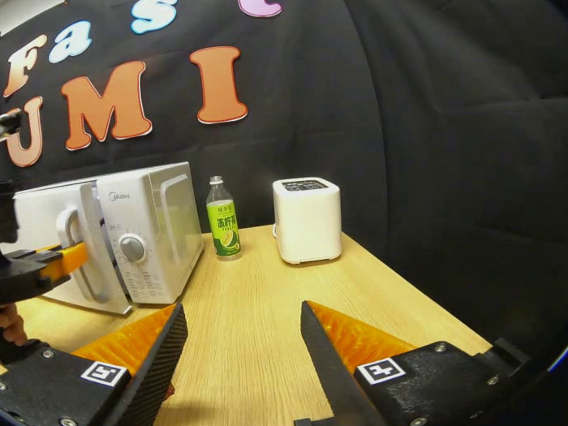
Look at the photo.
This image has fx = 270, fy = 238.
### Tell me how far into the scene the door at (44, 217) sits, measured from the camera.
About 25.4 centimetres from the camera.

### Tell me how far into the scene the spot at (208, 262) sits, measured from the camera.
About 55.7 centimetres from the camera.

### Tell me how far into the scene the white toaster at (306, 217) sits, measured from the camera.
About 47.0 centimetres from the camera.

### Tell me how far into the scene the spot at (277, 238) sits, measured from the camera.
About 55.8 centimetres from the camera.

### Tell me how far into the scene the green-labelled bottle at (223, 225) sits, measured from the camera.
About 54.8 centimetres from the camera.

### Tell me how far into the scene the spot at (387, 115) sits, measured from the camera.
About 76.1 centimetres from the camera.

